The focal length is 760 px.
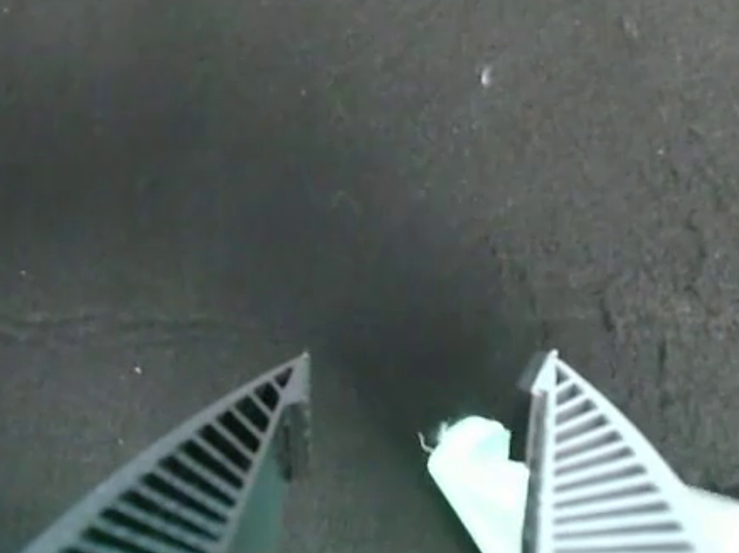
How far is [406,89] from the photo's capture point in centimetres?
30.3

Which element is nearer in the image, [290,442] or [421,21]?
[290,442]

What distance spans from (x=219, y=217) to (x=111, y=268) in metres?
0.047

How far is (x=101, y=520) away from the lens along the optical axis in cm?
9.2

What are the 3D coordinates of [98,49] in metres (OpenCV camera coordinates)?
(-0.110, -0.092, 0.309)

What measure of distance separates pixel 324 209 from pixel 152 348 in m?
0.086

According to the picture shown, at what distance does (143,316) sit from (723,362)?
22.3 centimetres

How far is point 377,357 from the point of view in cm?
29.5

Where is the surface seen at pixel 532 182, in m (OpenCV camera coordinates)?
(0.064, -0.037, 0.299)

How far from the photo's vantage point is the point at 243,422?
116mm

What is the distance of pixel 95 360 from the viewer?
29.9 centimetres

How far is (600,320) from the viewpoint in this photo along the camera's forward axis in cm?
29.4

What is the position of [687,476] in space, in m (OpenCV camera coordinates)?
(0.119, 0.075, 0.290)

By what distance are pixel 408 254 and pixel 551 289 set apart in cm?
5.7

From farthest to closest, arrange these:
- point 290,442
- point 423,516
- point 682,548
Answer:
point 423,516
point 290,442
point 682,548

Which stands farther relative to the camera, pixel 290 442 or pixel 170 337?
pixel 170 337

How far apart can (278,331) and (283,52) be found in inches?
4.40

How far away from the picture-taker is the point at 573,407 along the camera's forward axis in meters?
0.114

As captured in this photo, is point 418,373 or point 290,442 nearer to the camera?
point 290,442

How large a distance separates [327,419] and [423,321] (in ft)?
0.172

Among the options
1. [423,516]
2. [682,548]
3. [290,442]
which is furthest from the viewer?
[423,516]

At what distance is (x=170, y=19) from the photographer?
308 mm

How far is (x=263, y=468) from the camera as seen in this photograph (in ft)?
0.364
